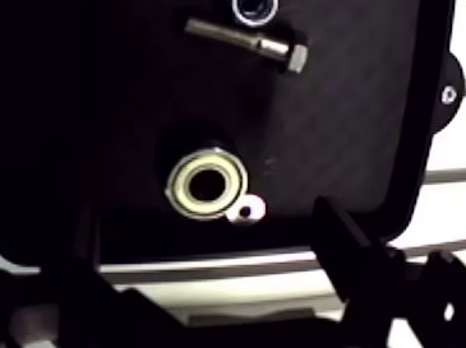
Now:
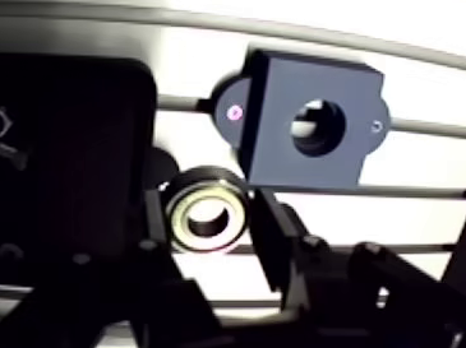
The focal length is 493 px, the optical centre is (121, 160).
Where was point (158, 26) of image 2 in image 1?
out of view
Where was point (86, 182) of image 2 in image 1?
[366, 92]
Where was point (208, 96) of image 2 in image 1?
out of view
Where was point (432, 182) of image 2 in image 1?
out of view
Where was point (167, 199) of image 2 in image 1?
moved
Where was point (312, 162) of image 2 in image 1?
out of view
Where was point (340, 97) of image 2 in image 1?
out of view
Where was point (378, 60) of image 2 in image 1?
out of view
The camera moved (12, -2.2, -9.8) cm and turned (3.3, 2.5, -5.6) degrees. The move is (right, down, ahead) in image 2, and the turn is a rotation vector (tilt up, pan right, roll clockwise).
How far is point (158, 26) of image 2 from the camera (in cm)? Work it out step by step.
Same point in image 1: out of view, so can't triangulate
Depth by eye ≈ 26.6 cm
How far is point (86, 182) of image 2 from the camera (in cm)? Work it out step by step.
Same point in image 1: (366, 92)
Lens distortion: too large to triangulate
Depth by eye ≈ 29.4 cm
